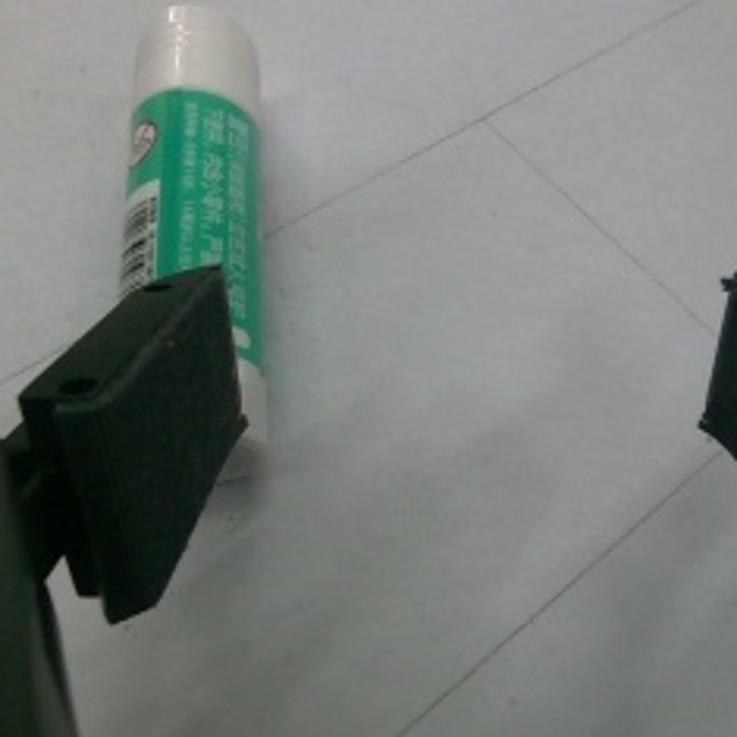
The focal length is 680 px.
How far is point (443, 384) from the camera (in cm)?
13.4
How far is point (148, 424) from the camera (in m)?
0.077
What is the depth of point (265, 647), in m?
0.112
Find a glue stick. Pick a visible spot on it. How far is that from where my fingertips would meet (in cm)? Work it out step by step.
Where the fingertips would meet: pixel (460, 347), depth ≈ 10.8 cm
Glue stick: pixel (192, 192), depth ≈ 11.9 cm
Ahead = object depth - fingertip depth = 11.9 - 10.8 = 1.1 cm
Right of the fingertips ≈ -4.6 cm
Down from the fingertips ≈ -2.8 cm
Straight-line distance = √(ahead² + right² + down²) = √(1.1² + (-4.6)² + (-2.8)²) = 5.5 cm
